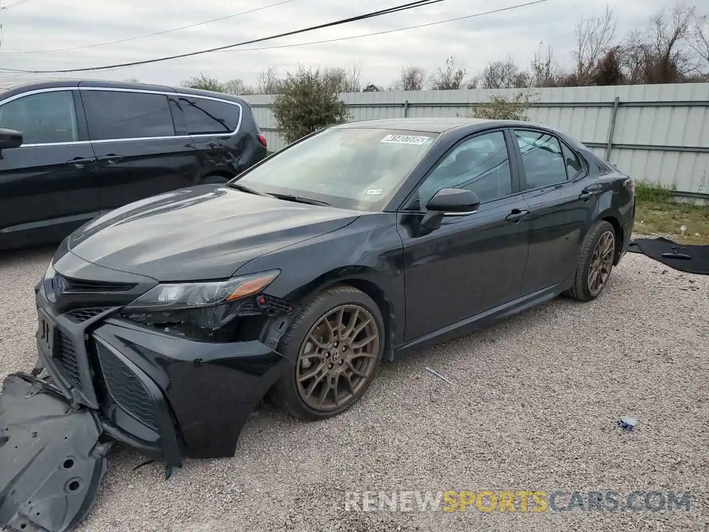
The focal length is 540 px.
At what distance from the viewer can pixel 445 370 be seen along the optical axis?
354 cm

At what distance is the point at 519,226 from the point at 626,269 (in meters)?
2.93

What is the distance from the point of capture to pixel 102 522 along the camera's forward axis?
2.16 metres

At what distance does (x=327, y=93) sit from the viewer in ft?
49.8

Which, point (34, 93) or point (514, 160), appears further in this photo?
point (34, 93)

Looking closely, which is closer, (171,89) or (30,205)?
(30,205)

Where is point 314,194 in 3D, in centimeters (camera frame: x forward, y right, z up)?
(335, -25, 44)

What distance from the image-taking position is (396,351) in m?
3.17

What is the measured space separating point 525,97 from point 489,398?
10.3 meters

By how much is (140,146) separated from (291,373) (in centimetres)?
425

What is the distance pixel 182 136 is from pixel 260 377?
458cm

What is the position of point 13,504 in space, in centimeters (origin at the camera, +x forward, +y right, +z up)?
(208, -132, -92)

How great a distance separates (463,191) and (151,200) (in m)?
1.99

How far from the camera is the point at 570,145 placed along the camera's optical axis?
4551 mm

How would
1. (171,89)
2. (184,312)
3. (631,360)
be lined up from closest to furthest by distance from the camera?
(184,312)
(631,360)
(171,89)

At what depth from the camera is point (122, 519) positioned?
7.18ft

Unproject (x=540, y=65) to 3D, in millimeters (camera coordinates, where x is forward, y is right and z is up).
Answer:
(17562, 6072, 6561)

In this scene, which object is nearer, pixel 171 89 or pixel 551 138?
pixel 551 138

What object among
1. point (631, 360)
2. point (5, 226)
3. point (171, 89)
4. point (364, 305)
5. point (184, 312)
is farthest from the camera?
point (171, 89)

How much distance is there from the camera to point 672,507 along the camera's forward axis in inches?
93.5

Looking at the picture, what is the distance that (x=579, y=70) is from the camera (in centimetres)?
2909

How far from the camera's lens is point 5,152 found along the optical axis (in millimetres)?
4992

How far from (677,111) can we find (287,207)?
1012cm
